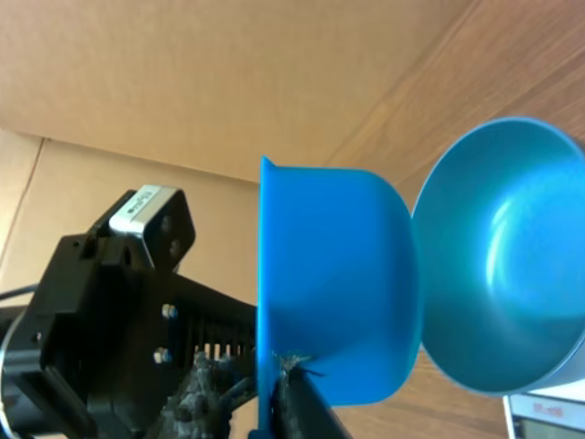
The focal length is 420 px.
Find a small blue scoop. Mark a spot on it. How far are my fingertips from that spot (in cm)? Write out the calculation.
Where the fingertips would meet: pixel (256, 381), depth ≈ 9.5 cm
Small blue scoop: pixel (339, 286), depth ≈ 10.8 cm
Forward = object depth - fingertip depth = 10.8 - 9.5 = 1.3 cm
Right of the fingertips ≈ 2.2 cm
Down from the fingertips ≈ -2.0 cm
Straight-line distance = √(forward² + right² + down²) = √(1.3² + 2.2² + (-2.0)²) = 3.2 cm
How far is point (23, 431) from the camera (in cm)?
15.5
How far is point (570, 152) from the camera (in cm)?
24.1
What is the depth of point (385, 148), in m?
0.61
